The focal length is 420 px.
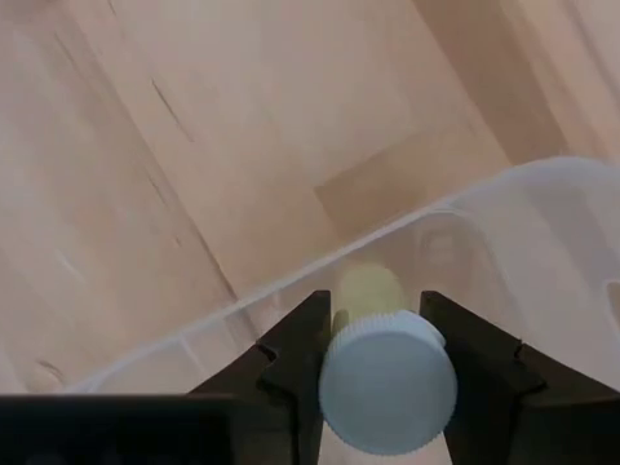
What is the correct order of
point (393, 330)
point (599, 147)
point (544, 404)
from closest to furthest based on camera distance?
point (544, 404) < point (393, 330) < point (599, 147)

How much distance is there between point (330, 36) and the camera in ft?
0.51

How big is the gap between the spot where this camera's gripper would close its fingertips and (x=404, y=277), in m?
0.05

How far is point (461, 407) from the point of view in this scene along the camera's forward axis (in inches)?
3.06

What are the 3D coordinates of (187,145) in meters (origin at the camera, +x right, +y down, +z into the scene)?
(-0.045, -0.033, 0.161)

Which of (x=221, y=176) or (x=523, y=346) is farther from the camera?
(x=221, y=176)

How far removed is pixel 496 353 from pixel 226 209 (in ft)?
0.38

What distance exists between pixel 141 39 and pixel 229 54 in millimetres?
33

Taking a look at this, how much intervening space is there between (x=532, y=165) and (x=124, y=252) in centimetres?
15.9

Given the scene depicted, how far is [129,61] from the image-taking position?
0.525ft

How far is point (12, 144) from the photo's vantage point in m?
0.17

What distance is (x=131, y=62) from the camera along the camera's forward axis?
160 mm

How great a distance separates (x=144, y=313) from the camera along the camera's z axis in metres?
0.17

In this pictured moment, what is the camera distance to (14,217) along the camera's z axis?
0.17 metres

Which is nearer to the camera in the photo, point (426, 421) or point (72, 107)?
point (426, 421)

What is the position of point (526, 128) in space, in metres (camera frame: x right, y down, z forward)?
(0.082, -0.039, 0.152)

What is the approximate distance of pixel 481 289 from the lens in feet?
0.52

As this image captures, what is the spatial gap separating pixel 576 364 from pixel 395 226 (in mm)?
91

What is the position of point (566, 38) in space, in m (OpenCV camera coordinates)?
(0.095, -0.072, 0.148)

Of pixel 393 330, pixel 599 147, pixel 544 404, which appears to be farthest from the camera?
pixel 599 147

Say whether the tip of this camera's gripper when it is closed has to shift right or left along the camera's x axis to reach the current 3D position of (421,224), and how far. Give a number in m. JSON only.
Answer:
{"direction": "right", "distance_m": 0.023}

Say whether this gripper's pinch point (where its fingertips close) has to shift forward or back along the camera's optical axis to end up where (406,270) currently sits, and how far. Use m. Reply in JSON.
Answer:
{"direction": "forward", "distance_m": 0.051}

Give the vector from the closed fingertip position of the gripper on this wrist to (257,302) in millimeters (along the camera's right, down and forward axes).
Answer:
(-39, 8, 56)

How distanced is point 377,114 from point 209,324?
10.3 centimetres

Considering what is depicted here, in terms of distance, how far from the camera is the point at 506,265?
156mm

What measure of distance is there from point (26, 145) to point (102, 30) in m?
0.05
